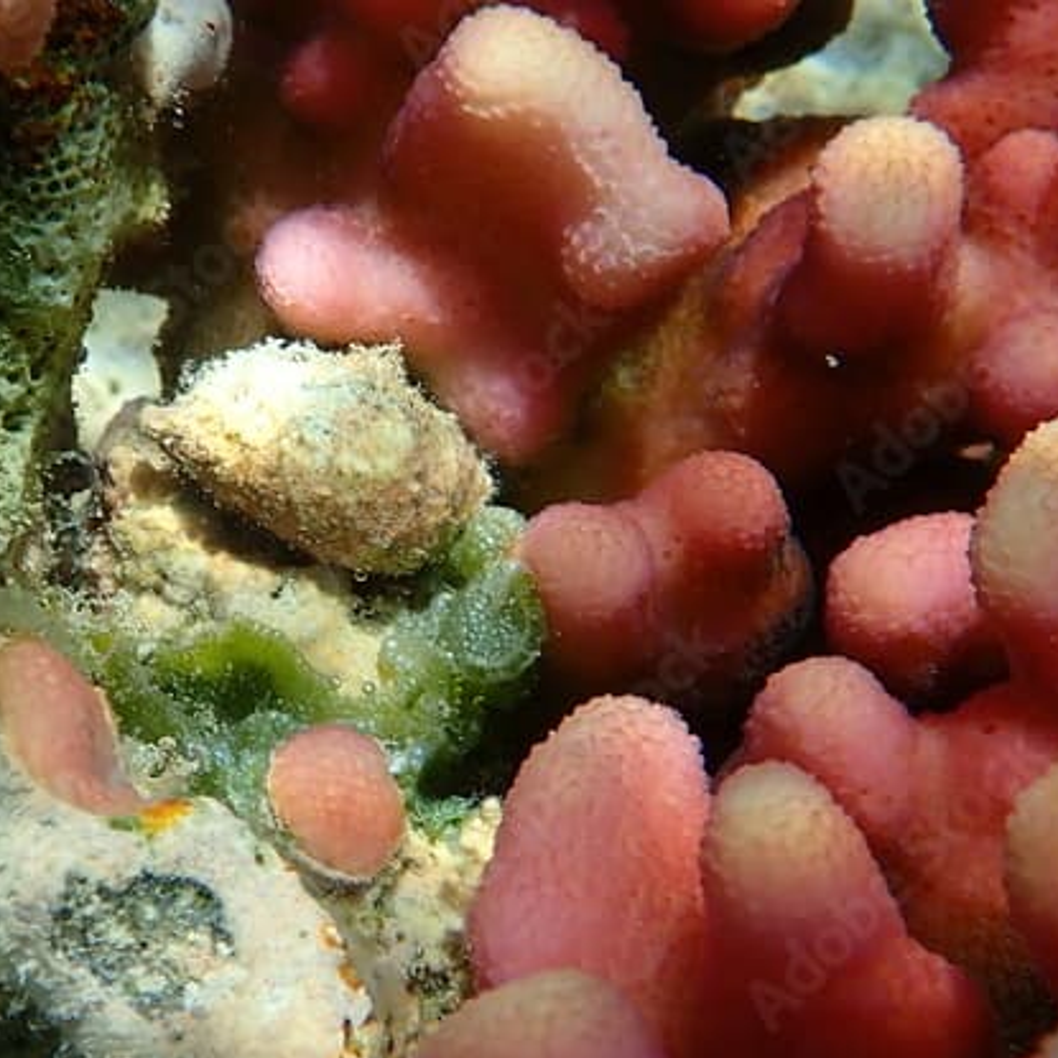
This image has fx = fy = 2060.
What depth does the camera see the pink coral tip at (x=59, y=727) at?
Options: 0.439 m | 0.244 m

0.244 m

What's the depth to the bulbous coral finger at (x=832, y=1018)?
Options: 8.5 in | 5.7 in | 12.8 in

8.5 in

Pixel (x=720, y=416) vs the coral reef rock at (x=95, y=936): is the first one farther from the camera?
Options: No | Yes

Yes

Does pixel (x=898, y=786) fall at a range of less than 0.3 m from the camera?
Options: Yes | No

Yes

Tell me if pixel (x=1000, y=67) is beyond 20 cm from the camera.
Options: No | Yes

Yes

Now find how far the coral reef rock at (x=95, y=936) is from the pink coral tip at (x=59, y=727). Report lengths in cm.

2.7 cm

